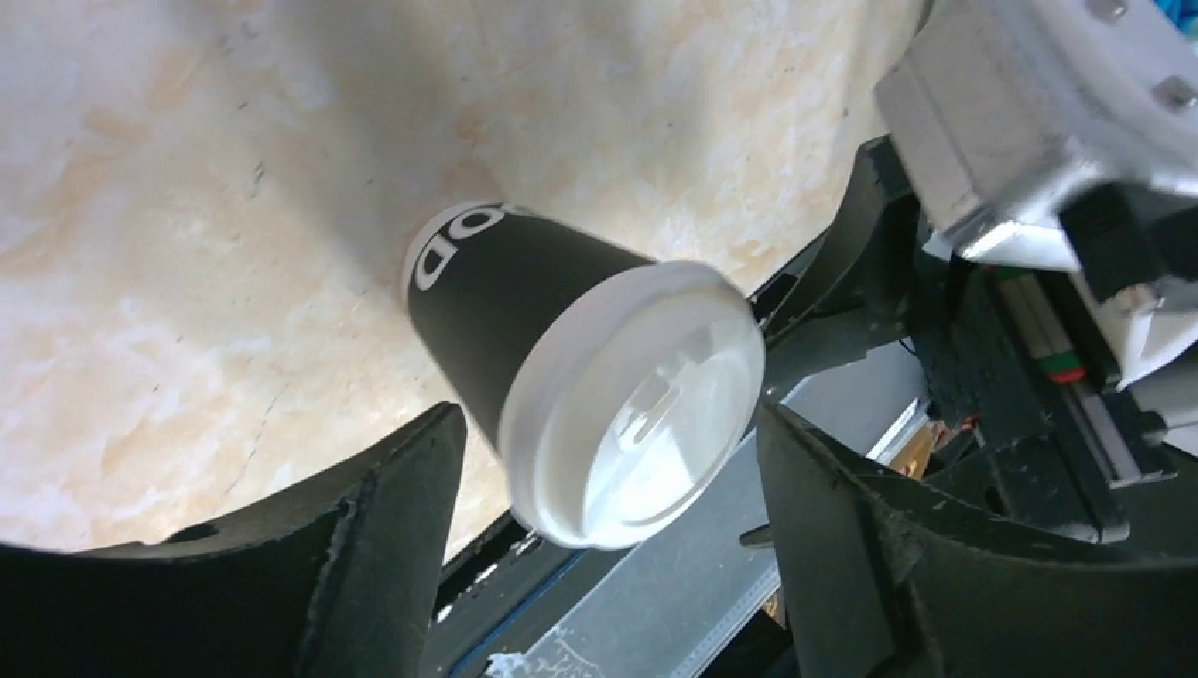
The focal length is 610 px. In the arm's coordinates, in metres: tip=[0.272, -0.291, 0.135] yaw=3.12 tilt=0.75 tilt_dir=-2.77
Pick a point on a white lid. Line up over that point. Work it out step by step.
White lid: at (630, 403)
Spot straight below the gripper: (575, 392)
Offset right in the picture ≈ 0.009 m
Offset up in the picture ≈ -0.002 m
Picture right, in the arm's axes = (cos(yaw), sin(yaw)) = (cos(3.12), sin(3.12)) = (-1.000, 0.022)
Picture up, in the arm's axes = (-sin(yaw), cos(yaw)) = (-0.022, -1.000)
Move = offset right * picture right + offset up * picture up = 0.009 * (-1.000, 0.022) + (-0.002) * (-0.022, -1.000) = (-0.009, 0.002) m
Goal = tip + move = (0.272, -0.291) + (-0.009, 0.002) = (0.263, -0.289) m
Length of the move = sqrt((-0.009)^2 + 0.002^2) = 0.009 m
Lined up already (within 0.02 m)? 0.009 < 0.02, so yes
